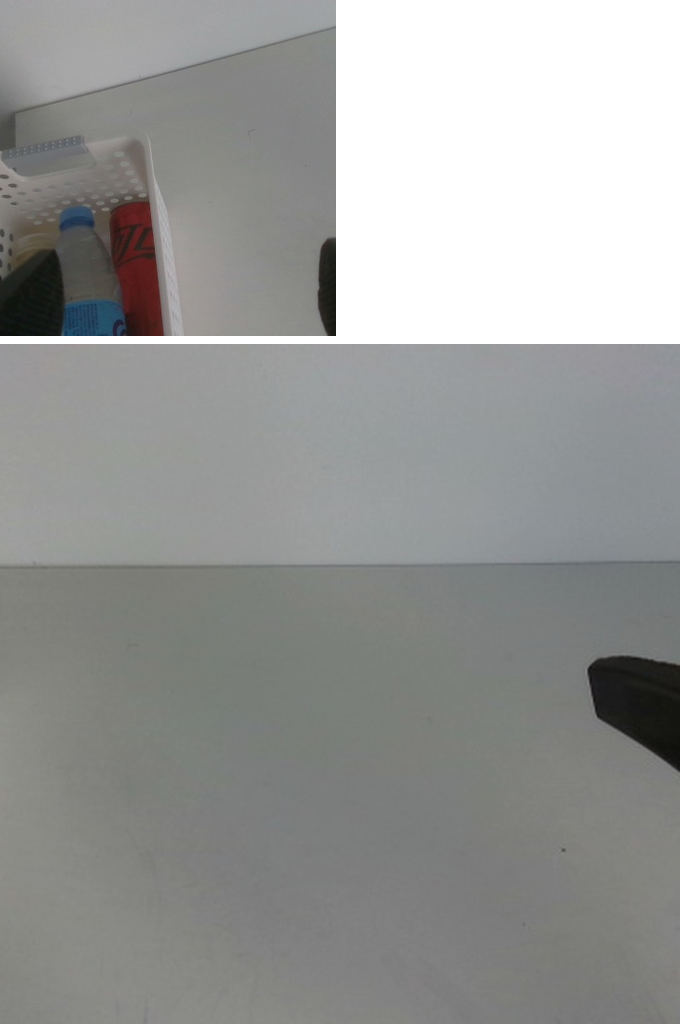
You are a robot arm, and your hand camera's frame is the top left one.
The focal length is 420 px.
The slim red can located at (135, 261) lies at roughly 15 inches from the camera.
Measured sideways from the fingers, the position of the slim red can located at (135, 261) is 2 inches left.
